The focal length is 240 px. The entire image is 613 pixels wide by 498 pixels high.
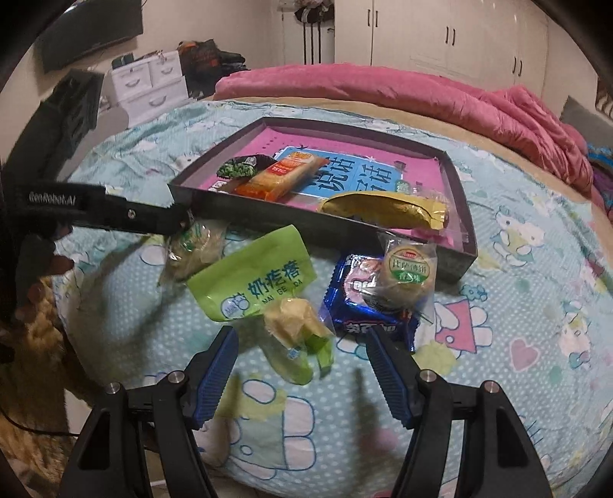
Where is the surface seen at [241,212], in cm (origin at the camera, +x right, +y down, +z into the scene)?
(-5.7, -5.0, 20.3)

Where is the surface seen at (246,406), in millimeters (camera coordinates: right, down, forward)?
(-36, 87, 127)

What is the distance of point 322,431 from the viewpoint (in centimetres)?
11.6

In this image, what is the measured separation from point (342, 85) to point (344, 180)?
18.90 inches

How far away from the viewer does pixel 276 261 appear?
0.149 m

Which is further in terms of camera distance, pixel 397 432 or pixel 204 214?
pixel 204 214

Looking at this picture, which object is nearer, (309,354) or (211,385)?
(211,385)

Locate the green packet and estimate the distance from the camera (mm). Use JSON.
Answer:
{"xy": [253, 282], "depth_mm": 146}

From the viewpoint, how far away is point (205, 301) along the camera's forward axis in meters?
0.134

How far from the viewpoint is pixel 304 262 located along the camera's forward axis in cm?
15.7

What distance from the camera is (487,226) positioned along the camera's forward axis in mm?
219

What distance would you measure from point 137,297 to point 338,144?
0.333m

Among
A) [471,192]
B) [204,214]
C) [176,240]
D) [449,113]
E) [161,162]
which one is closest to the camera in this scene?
[176,240]

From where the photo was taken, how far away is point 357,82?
0.496 metres

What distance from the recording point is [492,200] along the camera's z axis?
0.244 metres

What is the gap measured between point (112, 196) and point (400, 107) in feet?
2.272

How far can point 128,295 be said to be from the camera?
0.169 metres

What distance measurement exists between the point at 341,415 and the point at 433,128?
0.594 m
